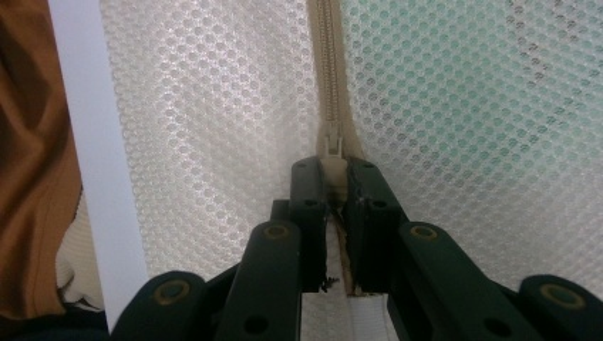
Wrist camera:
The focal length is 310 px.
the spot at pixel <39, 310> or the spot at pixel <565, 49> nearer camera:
the spot at pixel <565, 49>
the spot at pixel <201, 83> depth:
11.8 cm
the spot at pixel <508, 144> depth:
11.7 cm
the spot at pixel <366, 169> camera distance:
9.0 cm
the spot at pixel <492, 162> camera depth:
11.8 cm
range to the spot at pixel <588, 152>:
11.4 cm
